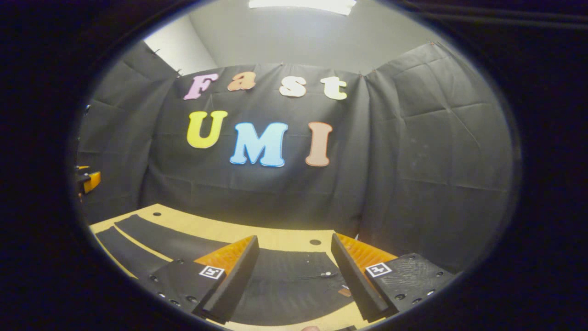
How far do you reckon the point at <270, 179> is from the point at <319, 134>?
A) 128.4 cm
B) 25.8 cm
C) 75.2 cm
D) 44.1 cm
D
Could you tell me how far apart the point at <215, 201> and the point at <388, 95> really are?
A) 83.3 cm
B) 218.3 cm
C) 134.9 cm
C
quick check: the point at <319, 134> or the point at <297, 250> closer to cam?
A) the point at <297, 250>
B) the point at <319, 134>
A
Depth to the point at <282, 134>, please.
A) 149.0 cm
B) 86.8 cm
B
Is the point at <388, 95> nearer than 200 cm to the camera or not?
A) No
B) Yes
B
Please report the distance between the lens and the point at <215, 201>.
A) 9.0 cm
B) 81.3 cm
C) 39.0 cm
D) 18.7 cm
B
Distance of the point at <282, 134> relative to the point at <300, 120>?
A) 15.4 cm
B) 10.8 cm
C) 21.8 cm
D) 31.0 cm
A
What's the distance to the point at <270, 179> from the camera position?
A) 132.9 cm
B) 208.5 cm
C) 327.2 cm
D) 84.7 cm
D
